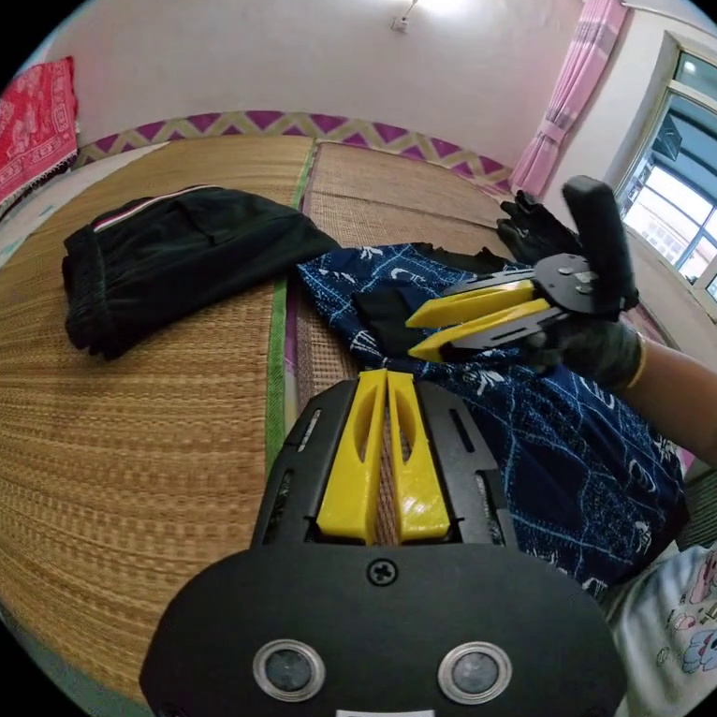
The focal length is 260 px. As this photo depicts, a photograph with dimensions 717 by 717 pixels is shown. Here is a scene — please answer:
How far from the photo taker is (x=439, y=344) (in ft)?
0.58

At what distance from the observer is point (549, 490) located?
0.20m

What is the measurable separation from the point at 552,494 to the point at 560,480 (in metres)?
0.02

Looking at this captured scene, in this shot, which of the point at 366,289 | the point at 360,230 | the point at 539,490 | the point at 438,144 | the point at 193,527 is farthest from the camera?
the point at 438,144

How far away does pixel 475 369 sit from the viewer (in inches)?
11.71

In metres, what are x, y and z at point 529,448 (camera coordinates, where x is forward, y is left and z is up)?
(0.232, -0.180, -0.096)

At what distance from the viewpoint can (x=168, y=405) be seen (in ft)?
0.66

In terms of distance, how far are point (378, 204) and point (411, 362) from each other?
0.54m

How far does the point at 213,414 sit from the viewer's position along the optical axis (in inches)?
8.14

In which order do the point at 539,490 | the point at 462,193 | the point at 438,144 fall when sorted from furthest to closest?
the point at 438,144 → the point at 462,193 → the point at 539,490

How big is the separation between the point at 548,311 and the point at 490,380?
151 millimetres

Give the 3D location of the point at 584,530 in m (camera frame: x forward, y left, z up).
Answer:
(0.176, -0.239, -0.186)

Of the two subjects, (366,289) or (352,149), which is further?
(352,149)

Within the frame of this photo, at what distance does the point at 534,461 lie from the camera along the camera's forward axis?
0.22m

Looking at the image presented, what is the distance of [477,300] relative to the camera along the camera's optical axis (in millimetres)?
193

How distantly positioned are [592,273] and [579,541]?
0.27m

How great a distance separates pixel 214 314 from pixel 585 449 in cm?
47.6

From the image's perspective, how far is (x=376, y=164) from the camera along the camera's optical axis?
103.7 centimetres

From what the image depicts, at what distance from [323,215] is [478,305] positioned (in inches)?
17.19

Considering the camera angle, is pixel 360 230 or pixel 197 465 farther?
pixel 360 230

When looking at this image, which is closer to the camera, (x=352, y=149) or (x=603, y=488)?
(x=603, y=488)

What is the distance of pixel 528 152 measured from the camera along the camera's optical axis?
125.7cm

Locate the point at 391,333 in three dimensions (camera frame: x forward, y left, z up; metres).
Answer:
(0.299, -0.038, 0.029)
